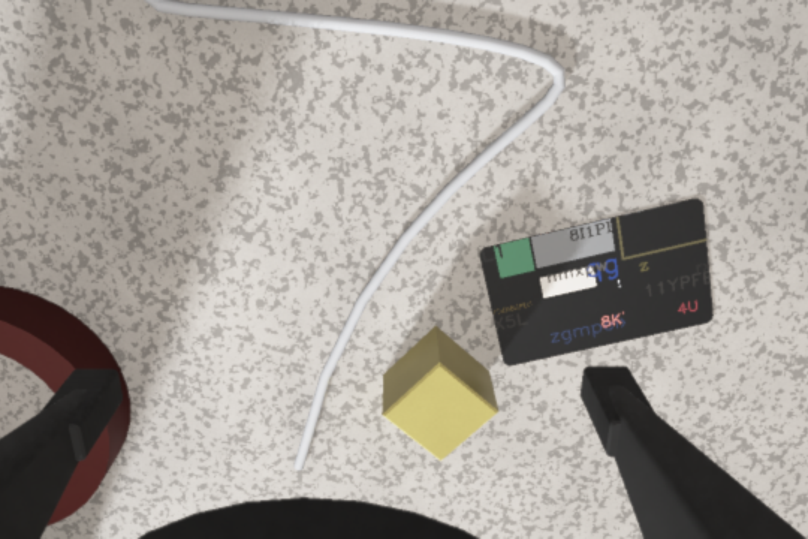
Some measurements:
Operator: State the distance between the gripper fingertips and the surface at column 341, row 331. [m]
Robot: 0.118
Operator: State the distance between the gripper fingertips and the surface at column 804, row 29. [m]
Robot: 0.201
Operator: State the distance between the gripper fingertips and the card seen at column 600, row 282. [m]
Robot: 0.145
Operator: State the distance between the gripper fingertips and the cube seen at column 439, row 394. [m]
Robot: 0.101
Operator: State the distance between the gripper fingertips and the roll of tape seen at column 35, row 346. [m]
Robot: 0.158
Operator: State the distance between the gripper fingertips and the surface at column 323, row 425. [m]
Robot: 0.146
